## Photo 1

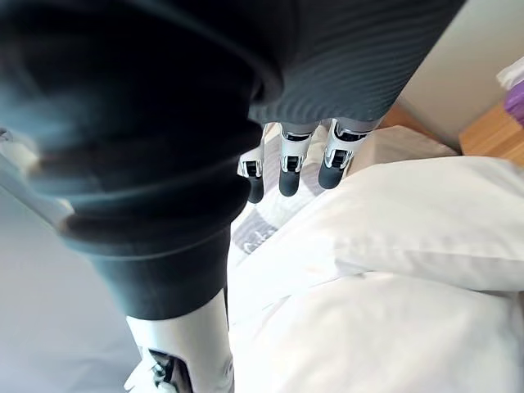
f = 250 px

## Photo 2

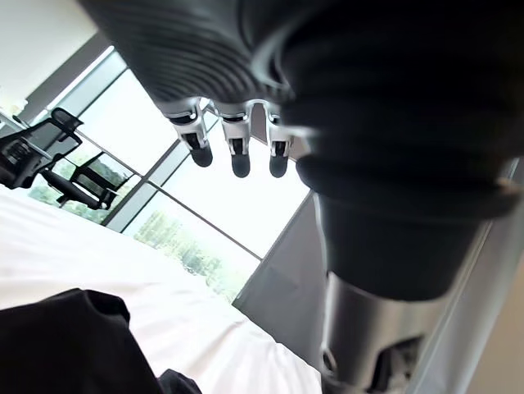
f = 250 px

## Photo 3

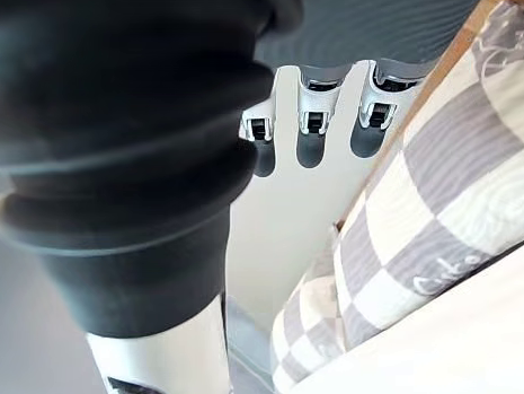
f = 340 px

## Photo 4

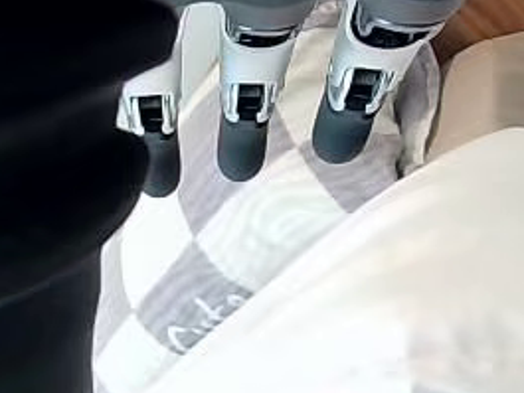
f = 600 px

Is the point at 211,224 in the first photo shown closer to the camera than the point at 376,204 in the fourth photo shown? yes
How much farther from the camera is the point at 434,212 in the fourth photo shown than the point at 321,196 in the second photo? 310 millimetres
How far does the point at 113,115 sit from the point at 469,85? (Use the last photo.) about 531 millimetres
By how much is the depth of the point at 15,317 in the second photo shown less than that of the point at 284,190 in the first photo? 128 millimetres
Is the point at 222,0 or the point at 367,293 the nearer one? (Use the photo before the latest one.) the point at 222,0
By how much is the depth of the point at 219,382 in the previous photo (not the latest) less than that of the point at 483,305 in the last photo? 228 millimetres
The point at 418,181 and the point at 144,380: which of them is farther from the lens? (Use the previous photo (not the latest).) the point at 418,181
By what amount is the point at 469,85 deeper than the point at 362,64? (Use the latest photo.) about 400 millimetres
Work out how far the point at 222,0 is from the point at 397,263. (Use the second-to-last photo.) about 540 millimetres
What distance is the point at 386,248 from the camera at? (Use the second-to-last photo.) about 525 millimetres
